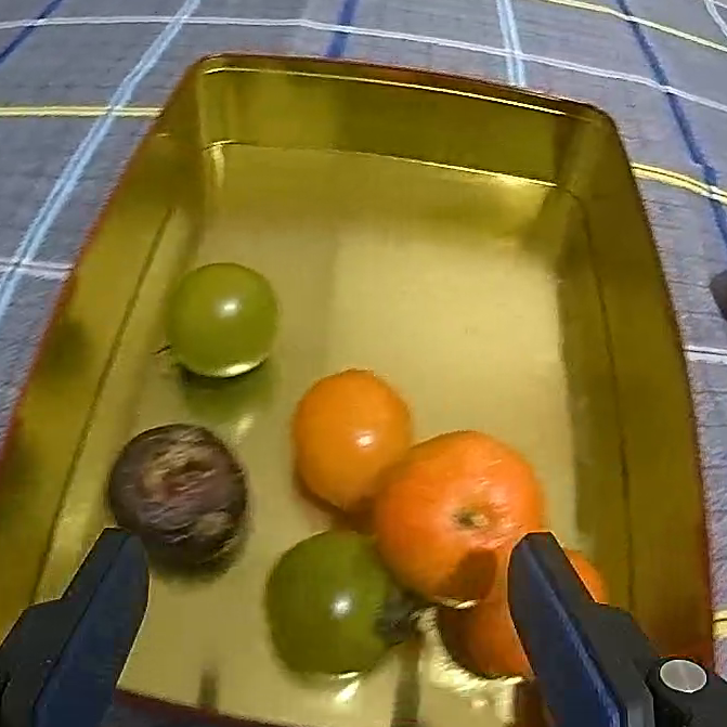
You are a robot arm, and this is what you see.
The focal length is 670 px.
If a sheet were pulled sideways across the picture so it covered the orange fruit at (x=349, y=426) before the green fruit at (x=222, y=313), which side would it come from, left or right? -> Right
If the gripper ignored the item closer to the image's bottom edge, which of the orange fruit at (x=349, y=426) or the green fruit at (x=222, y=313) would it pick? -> The green fruit
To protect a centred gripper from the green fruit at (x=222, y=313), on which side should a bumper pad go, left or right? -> Left
